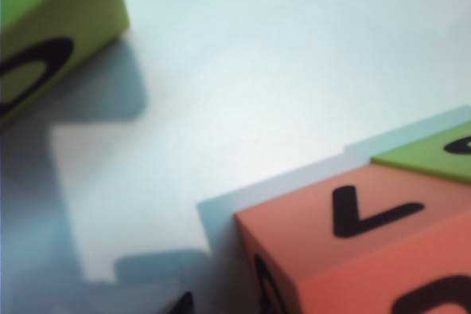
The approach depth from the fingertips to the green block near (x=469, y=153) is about 26 mm.
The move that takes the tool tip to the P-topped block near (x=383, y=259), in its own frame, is 33 mm right, 28 mm up and 11 mm back.
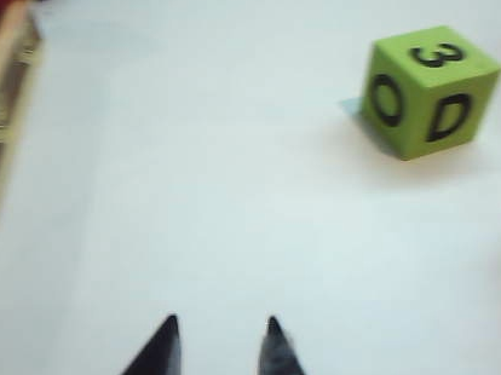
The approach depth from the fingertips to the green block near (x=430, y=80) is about 185 mm.
